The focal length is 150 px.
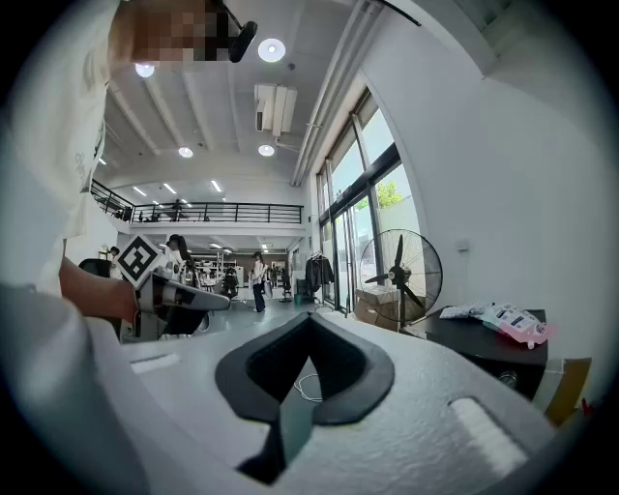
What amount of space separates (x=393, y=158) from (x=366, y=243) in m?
1.42

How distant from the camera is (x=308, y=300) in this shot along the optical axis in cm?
448.9

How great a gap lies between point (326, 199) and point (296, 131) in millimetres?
2288

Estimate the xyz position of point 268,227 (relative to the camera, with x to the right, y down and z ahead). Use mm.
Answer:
(-1465, -525, 4944)

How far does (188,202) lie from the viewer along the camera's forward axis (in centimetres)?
445.9

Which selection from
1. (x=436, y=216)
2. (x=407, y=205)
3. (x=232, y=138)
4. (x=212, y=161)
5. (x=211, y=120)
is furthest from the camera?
(x=212, y=161)

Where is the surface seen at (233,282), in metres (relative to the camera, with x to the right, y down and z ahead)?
(-2.642, 1.370, 4.594)

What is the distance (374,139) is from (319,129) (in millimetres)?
1912

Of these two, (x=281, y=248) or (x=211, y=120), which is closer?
(x=211, y=120)

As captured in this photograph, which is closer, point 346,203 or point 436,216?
point 436,216

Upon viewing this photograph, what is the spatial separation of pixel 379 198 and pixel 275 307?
365.7 centimetres

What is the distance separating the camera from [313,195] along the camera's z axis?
4656 mm

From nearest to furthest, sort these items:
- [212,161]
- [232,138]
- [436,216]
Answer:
1. [436,216]
2. [232,138]
3. [212,161]

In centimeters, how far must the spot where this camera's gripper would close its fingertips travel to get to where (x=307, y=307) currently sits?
403.3

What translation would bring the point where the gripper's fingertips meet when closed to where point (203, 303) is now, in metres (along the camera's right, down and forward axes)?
(-0.148, 0.034, 0.070)

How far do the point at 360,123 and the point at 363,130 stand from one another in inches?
10.48

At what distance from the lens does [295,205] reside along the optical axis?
5416 millimetres

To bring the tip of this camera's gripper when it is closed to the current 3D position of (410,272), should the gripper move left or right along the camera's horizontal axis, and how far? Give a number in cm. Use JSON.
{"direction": "right", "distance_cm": 83.0}

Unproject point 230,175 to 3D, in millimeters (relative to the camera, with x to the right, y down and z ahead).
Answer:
(-2970, -2501, 4771)

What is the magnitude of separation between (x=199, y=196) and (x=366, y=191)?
5847mm

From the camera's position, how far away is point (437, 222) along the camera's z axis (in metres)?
1.00

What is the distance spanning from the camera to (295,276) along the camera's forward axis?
4950 millimetres

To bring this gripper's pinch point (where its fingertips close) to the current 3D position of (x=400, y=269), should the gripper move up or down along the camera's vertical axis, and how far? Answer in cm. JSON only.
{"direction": "down", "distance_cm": 16.4}

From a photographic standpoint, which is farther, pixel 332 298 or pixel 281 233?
pixel 281 233

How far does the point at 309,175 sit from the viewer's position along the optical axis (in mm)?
4749

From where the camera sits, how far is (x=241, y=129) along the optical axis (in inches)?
136.57

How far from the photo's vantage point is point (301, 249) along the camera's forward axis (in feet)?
18.28
